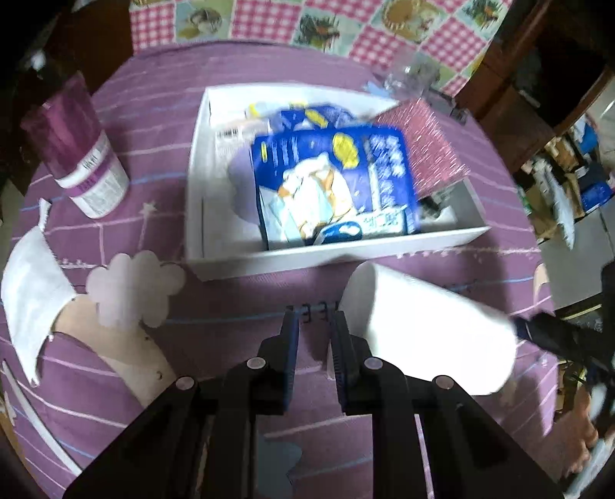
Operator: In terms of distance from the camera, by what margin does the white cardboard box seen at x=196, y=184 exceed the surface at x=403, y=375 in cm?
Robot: 8.0 centimetres.
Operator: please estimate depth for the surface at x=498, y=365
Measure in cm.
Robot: 12.4 centimetres.
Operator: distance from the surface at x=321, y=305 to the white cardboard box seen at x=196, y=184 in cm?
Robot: 12.8 centimetres.
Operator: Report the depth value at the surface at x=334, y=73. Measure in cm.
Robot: 31.5 centimetres.
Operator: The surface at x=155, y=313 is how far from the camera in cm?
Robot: 13.8 centimetres.
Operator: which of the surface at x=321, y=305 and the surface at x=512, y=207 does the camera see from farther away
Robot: The surface at x=512, y=207.
